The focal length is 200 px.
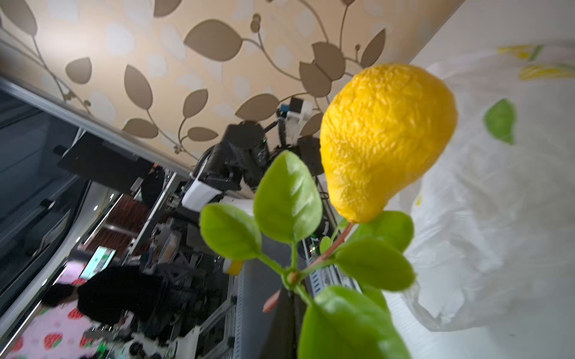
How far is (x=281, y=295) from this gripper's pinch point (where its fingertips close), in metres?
0.014

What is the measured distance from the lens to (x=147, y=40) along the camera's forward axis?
0.526m

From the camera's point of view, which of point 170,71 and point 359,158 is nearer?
point 359,158

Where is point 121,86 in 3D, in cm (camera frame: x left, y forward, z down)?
(50.4, 59.1, -24.5)

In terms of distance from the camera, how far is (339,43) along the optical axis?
57.7 cm

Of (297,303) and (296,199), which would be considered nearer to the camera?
(297,303)

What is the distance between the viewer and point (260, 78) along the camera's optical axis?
60.7 centimetres

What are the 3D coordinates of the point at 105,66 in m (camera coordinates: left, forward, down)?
(0.521, 0.558, -0.282)

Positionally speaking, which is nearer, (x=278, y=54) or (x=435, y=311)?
(x=435, y=311)

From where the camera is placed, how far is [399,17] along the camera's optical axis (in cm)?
56.5

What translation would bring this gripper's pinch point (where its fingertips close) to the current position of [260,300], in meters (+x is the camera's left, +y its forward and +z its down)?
(0.104, 0.578, 0.343)

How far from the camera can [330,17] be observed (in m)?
0.538

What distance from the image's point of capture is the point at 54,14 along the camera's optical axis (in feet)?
1.593

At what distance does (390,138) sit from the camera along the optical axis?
0.089m

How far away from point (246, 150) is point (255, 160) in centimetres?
2.9

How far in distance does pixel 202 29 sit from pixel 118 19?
199mm

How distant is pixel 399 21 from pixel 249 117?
51.5 centimetres

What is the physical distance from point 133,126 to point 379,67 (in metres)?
0.821

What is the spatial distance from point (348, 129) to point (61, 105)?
3.021 ft

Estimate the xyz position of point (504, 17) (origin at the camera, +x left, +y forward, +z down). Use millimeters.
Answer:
(-455, 430, -317)

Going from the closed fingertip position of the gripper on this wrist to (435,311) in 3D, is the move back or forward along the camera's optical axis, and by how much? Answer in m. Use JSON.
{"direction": "forward", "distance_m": 0.214}

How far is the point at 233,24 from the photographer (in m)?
0.521

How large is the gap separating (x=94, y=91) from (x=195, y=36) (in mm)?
361

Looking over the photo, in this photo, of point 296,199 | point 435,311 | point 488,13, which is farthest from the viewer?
point 488,13

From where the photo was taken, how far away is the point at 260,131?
0.326 metres

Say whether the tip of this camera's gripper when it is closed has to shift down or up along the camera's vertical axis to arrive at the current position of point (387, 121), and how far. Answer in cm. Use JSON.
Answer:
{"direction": "up", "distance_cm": 7.3}

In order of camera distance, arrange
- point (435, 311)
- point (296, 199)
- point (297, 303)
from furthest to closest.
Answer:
1. point (435, 311)
2. point (296, 199)
3. point (297, 303)
